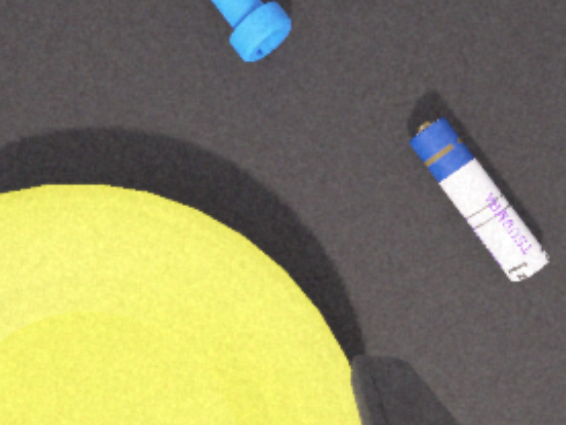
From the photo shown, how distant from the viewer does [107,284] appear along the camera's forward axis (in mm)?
171

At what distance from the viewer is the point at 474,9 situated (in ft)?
0.604

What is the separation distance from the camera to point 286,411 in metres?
0.165

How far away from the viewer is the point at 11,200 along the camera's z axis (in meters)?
0.163

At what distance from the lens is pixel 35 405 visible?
0.568 ft

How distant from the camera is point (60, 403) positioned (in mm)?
173

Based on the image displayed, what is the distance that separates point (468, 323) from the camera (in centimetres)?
17.8

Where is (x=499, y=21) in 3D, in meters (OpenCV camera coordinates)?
(0.056, -0.049, 0.184)

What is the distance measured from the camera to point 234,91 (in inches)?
7.21

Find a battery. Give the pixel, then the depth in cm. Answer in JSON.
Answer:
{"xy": [478, 200], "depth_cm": 17.0}

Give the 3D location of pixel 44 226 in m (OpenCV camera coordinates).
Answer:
(-0.060, 0.004, 0.166)
